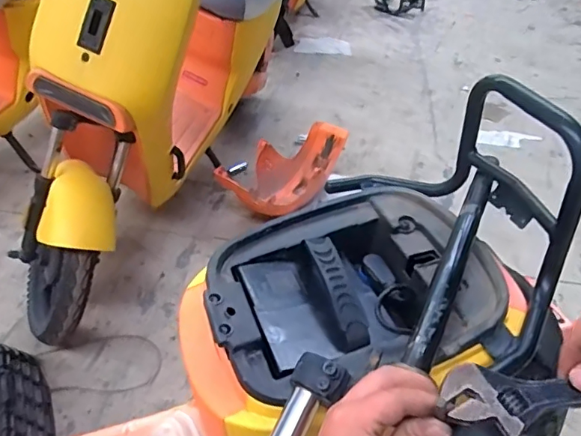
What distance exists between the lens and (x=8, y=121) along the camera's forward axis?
172.3 cm

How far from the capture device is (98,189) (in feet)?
3.835

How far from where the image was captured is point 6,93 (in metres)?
1.700

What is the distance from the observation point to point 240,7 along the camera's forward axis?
1538 millimetres

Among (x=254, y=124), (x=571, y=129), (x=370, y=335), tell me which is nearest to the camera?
(x=571, y=129)

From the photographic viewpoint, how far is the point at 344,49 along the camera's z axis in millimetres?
2782

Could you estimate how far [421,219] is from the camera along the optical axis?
2.123ft

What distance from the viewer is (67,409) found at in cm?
111.5

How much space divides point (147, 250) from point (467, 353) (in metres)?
1.150

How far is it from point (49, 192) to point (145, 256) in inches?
15.69

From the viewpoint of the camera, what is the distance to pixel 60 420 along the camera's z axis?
1097mm

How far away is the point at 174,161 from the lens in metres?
1.312

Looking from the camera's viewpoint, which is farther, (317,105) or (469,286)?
(317,105)

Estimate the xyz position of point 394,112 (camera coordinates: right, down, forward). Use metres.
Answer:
(0.457, -0.460, 2.270)

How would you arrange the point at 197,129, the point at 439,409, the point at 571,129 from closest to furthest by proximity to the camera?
the point at 439,409, the point at 571,129, the point at 197,129

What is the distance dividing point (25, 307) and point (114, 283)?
22.3 centimetres

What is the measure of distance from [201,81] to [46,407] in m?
1.031

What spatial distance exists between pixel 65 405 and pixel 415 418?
3.219 ft

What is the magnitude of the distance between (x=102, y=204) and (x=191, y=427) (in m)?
0.666

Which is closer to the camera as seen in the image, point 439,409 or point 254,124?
point 439,409

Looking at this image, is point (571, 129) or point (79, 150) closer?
point (571, 129)

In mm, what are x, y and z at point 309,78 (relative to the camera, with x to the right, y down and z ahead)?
(91, -666, 2477)

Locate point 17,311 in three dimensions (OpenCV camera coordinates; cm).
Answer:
(-68.7, 23.5, 130.7)
